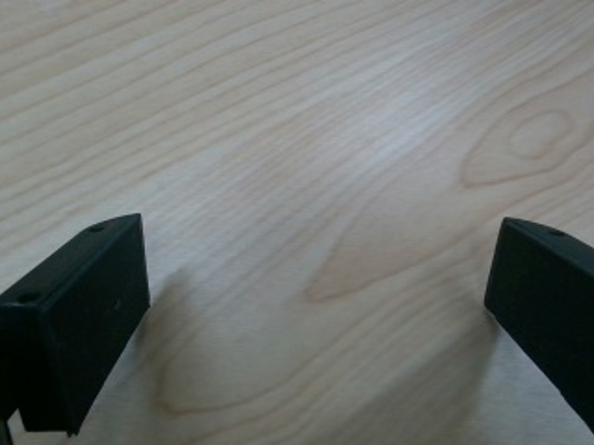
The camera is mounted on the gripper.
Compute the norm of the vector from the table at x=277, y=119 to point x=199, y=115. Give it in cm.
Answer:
2.5cm
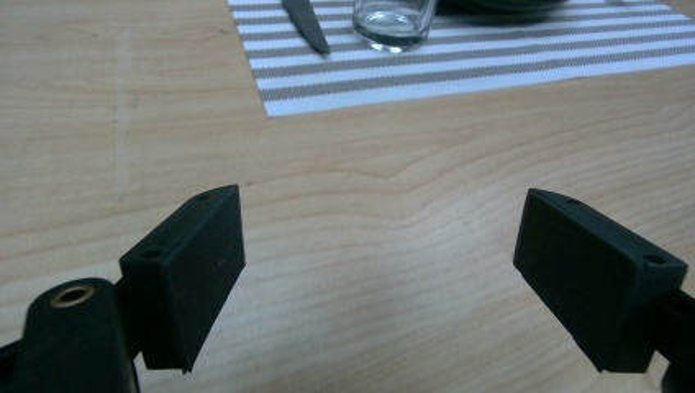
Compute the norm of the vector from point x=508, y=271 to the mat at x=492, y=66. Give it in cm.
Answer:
16.9cm
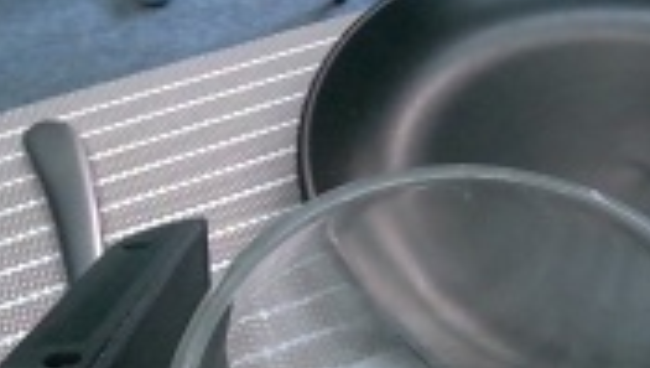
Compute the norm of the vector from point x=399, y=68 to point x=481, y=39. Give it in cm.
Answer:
3.4cm
